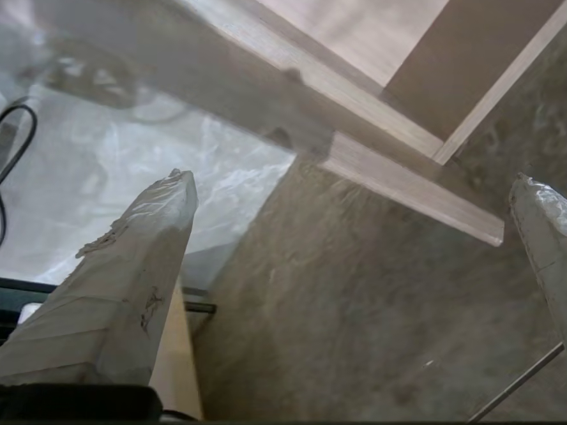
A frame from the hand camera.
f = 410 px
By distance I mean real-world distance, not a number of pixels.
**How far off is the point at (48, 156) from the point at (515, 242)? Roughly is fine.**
About 0.64 meters apart.

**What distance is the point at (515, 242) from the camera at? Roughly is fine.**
0.39 meters or so.

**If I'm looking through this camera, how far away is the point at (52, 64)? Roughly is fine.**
The camera is 0.56 meters from the point at (52, 64).

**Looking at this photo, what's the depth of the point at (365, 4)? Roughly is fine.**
Approximately 0.39 meters.

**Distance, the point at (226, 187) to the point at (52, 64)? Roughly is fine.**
That's roughly 0.33 meters.

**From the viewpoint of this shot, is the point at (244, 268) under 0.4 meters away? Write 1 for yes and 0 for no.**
0

